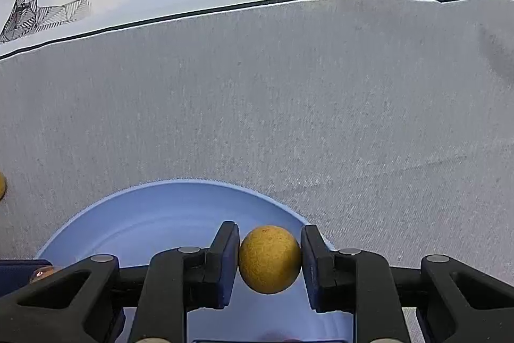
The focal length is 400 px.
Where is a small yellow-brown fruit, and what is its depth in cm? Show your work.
Position in the image: (269, 266)
Edges: (270, 225), (270, 294)
Apparent size = 294 - 225 = 69 px
Physical size ≈ 2.4 cm
Distance from the camera = focal length × physical size / apparent size = 400 × 2.4 / 69 = 13.9 cm
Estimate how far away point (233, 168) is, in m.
0.27
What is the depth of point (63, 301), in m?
0.08
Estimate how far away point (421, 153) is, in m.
0.28
